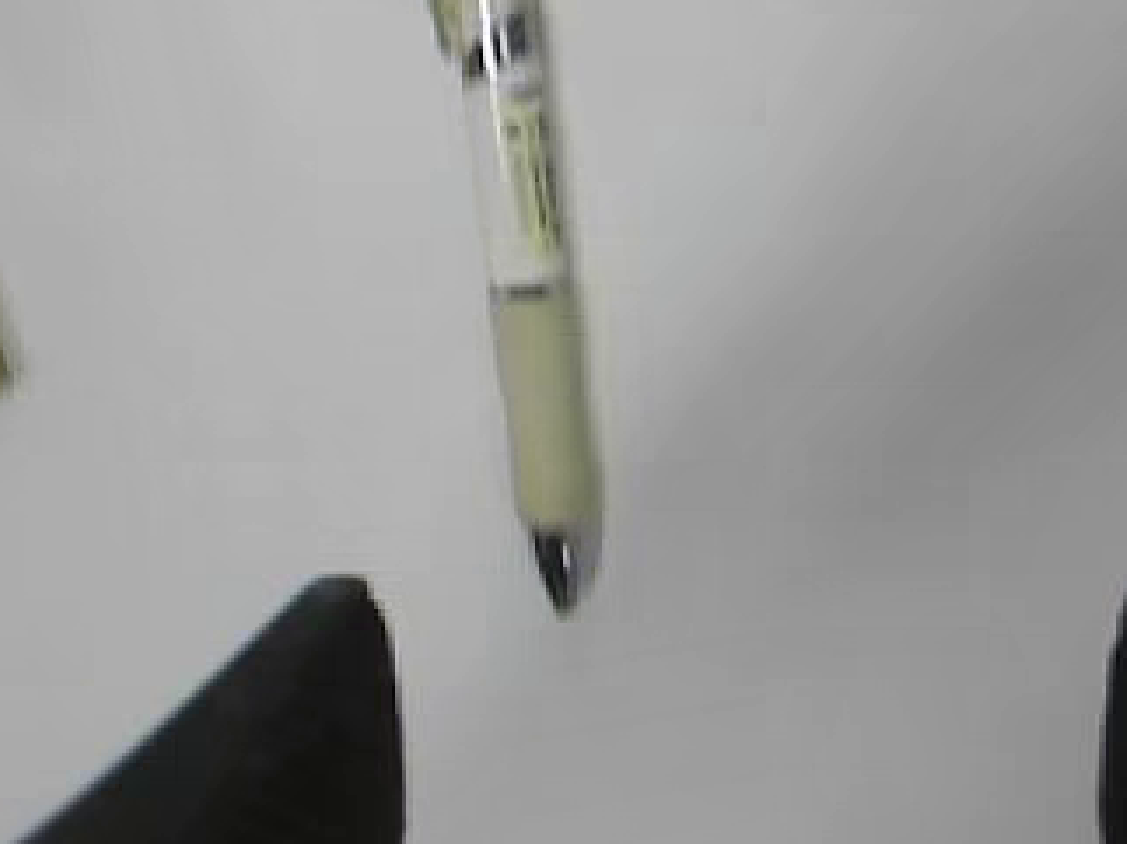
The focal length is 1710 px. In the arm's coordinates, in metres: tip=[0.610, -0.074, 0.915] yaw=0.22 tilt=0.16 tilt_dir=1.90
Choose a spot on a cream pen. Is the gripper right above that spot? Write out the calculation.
Cream pen: pixel (505, 162)
Where the gripper would land: (754, 267)
Error right in the picture ≈ -0.035 m
Error up in the picture ≈ 0.017 m
Picture right, in the arm's axes = (cos(yaw), sin(yaw)) = (cos(0.22), sin(0.22)) = (0.976, 0.218)
Picture up, in the arm's axes = (-sin(yaw), cos(yaw)) = (-0.218, 0.976)
Move = error right * picture right + error up * picture up = -0.035 * (0.976, 0.218) + 0.017 * (-0.218, 0.976) = (-0.038, 0.009) m
Goal = tip + move = (0.610, -0.074) + (-0.038, 0.009) = (0.572, -0.065) m
Distance to move = sqrt((-0.038)^2 + 0.009^2) = 0.039 m
Lined up (within 0.02 m)? 0.039 >= 0.02, so no
